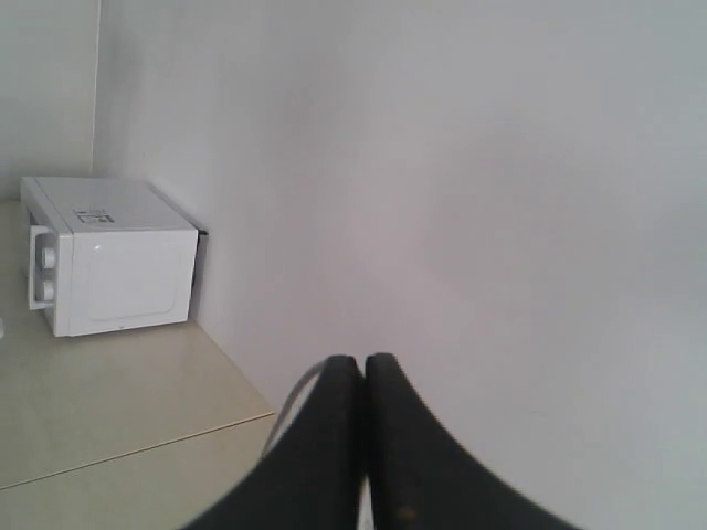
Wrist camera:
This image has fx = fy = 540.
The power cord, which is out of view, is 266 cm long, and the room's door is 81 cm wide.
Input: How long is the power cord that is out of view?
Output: The power cord is 266 cm long.
Input: Which is nearer to us in this shot, the white microwave-like box seen at (111, 258) or the spot at pixel (520, 76)?
Output: spot at pixel (520, 76)
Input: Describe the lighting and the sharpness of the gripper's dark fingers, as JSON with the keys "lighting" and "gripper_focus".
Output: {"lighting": "dim and soft", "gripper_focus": "blurry"}
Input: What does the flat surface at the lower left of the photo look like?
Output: It is a smooth, plain beige surface with a thin seam running across it.
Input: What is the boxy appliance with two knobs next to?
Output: It is next to a plain pale wall.
Input: Distance of the spot at pixel (242, 181) from the lens? Use m. Digits only.
Output: 1.149
